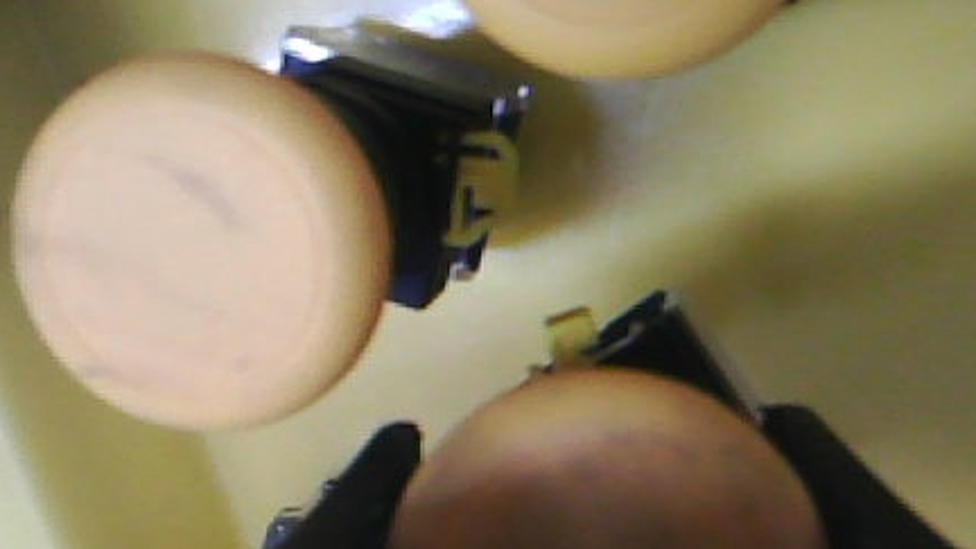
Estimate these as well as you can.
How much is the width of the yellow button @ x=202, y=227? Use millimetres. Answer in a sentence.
Measured across, the yellow button @ x=202, y=227 comes to 37mm.
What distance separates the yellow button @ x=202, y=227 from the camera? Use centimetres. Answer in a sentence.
The distance between the lens and the yellow button @ x=202, y=227 is 10.7cm.
